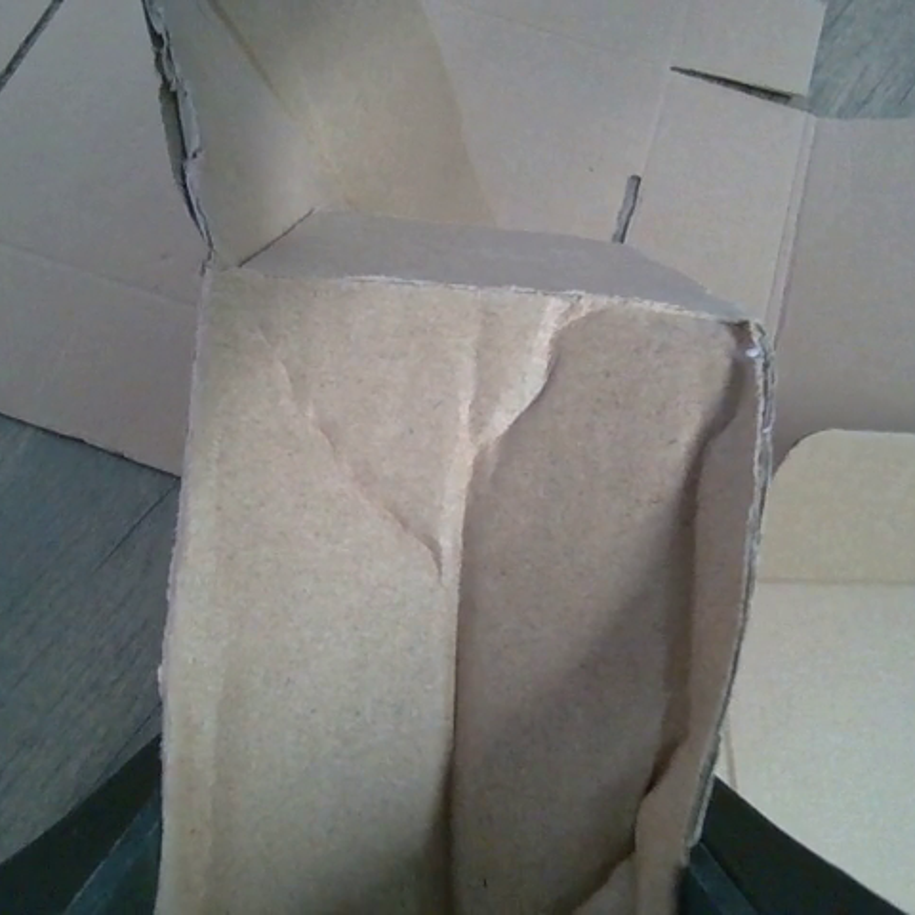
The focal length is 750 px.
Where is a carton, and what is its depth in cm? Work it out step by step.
Pixel: (477, 458)
Edges: (176, 554), (741, 614)
Size in the image = √((741 − 176)² + (614 − 554)²) = 568 px
Real size ≈ 5.1 cm
Distance = focal length × real size ÷ size in the image = 750 × 5.1 ÷ 568 = 6.7 cm
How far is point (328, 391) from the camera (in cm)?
7.0
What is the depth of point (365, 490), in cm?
6.8
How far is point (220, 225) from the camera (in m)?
0.082
